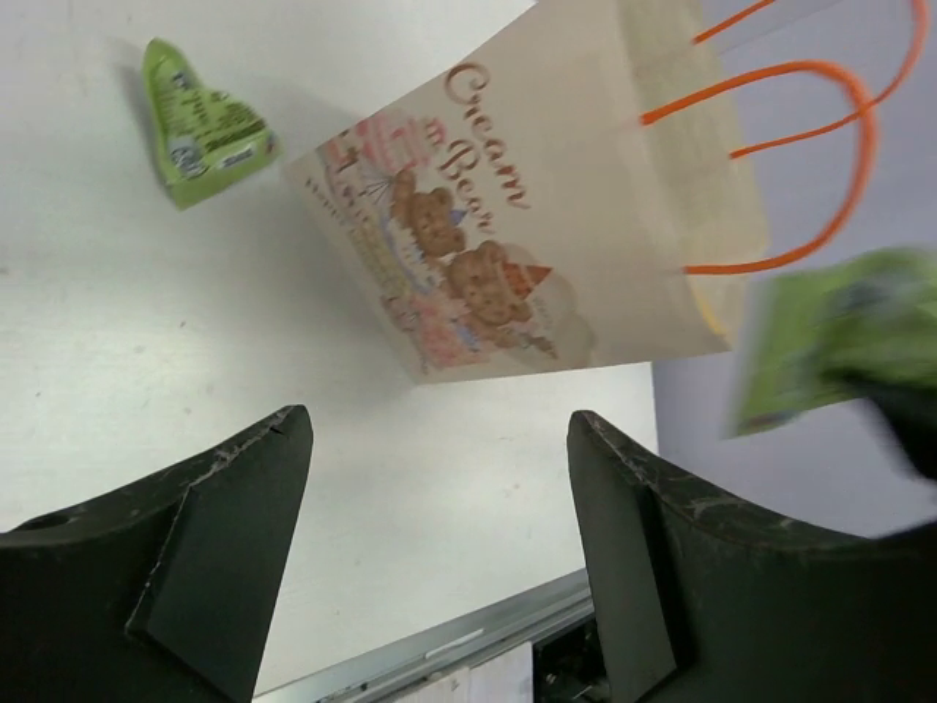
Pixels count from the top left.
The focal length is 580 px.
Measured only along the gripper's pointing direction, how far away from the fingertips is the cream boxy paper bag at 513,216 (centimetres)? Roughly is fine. 19
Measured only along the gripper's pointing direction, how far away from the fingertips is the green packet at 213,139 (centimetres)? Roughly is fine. 26
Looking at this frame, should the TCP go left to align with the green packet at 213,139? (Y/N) Y
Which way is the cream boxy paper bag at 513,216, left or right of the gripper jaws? right
